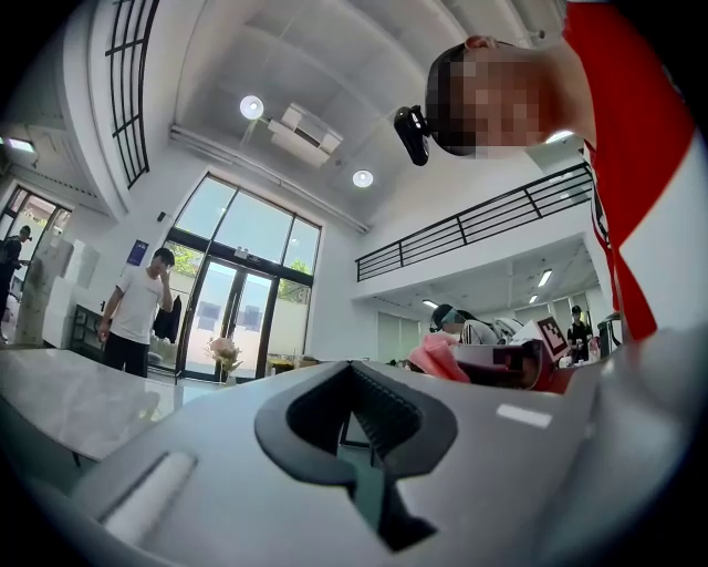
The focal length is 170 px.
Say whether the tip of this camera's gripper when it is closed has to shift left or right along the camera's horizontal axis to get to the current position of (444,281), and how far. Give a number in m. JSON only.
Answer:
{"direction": "right", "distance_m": 2.190}

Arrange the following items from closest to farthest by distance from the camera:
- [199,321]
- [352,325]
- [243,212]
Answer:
[199,321]
[243,212]
[352,325]

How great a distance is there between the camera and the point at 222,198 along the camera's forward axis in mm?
3129

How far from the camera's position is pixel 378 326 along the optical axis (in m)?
5.177

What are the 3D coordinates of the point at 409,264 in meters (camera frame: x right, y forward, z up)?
(1.374, 3.603, 0.350)

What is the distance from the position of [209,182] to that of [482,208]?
603.4 cm

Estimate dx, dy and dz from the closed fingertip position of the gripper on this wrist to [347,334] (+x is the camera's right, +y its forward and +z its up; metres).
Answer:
(-0.024, 4.151, -1.402)

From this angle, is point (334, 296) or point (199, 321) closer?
point (199, 321)

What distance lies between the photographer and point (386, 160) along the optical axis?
398.6cm

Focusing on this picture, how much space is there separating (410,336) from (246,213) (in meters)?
6.895

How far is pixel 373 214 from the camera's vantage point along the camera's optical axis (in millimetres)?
5142

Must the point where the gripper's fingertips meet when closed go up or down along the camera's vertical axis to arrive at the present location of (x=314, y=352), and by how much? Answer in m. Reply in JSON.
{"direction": "down", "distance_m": 1.595}

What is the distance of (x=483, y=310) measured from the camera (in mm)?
5160

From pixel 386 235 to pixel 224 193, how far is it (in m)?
4.299

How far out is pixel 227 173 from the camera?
3.001 meters

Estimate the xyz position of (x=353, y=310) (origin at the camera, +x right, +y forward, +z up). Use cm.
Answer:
(13.7, 458.7, -86.2)

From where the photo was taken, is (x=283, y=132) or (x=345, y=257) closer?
(x=283, y=132)

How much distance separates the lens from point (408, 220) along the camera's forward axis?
4.022 metres

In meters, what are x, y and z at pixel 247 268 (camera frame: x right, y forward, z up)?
(-2.170, 3.268, 0.239)

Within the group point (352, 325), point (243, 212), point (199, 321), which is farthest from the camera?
point (352, 325)

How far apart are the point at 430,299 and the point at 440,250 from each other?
198.9 centimetres

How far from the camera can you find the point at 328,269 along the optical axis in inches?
170.97

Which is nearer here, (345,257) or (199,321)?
(199,321)

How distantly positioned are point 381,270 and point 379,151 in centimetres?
323.8

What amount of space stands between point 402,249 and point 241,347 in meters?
4.164

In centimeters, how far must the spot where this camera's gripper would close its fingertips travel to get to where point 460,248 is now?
347.0

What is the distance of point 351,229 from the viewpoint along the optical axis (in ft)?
17.279
